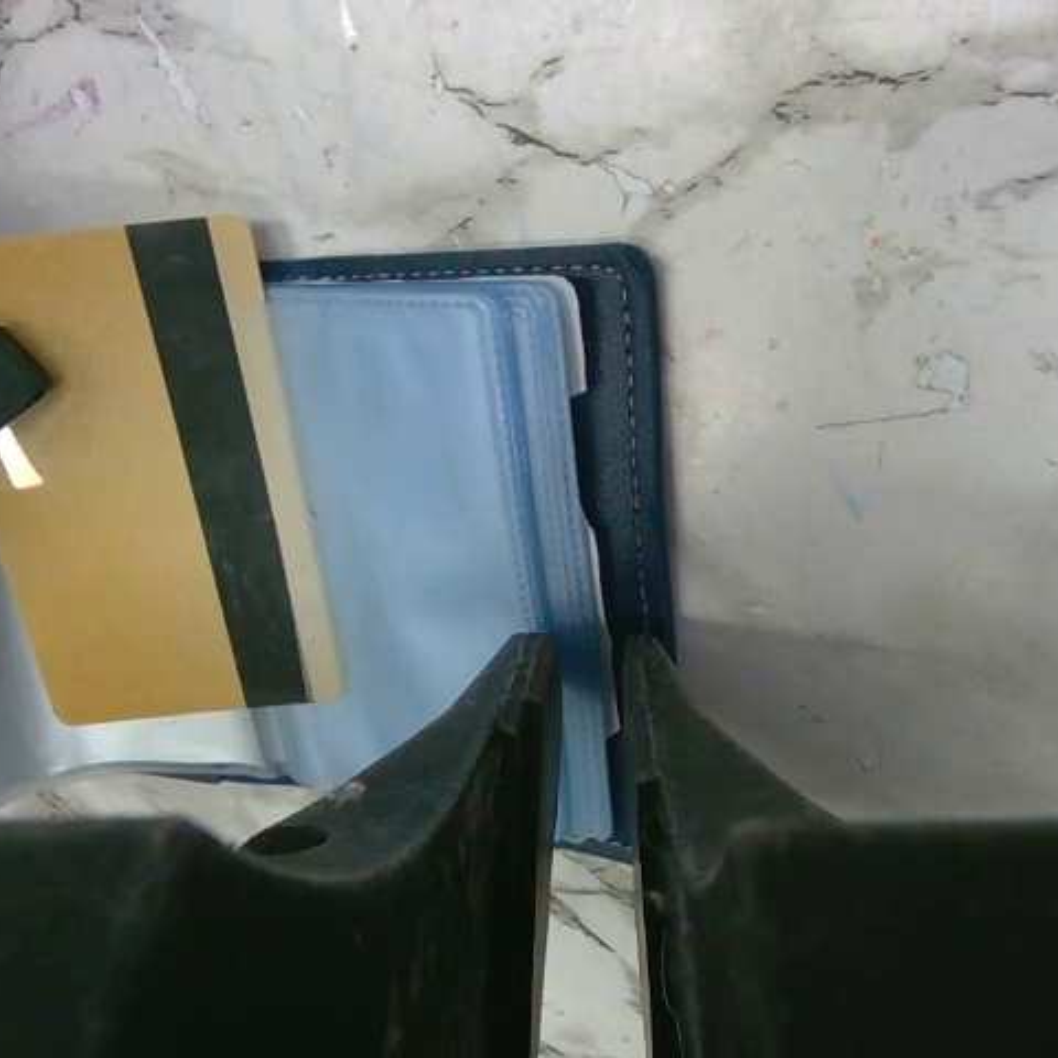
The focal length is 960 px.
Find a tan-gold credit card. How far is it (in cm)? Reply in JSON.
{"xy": [139, 483], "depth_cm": 15.8}
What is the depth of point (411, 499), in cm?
15.2
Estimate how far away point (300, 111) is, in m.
0.145
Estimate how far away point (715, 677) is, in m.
0.150
